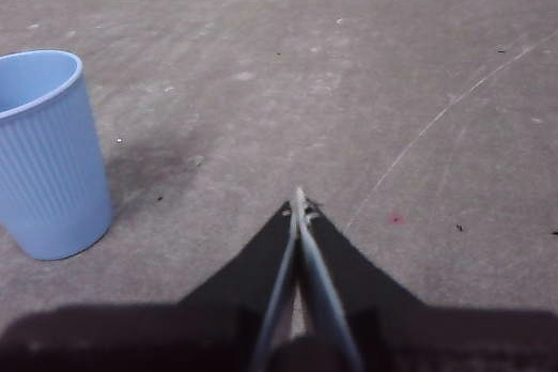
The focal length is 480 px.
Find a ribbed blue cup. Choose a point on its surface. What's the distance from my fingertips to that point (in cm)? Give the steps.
Where the fingertips would meet: pixel (298, 213), depth ≈ 13.4 cm
Ribbed blue cup: pixel (24, 142), depth ≈ 24.3 cm
Ahead = object depth - fingertip depth = 24.3 - 13.4 = 10.9 cm
Right of the fingertips ≈ -13.8 cm
Down from the fingertips ≈ -1.5 cm
Distance = sqrt(ahead^2 + right^2 + down^2) = sqrt(10.9^2 + (-13.8)^2 + (-1.5)^2) = 17.6 cm
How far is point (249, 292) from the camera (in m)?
0.08
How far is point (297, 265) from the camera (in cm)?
11.7
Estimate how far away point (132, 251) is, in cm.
29.2
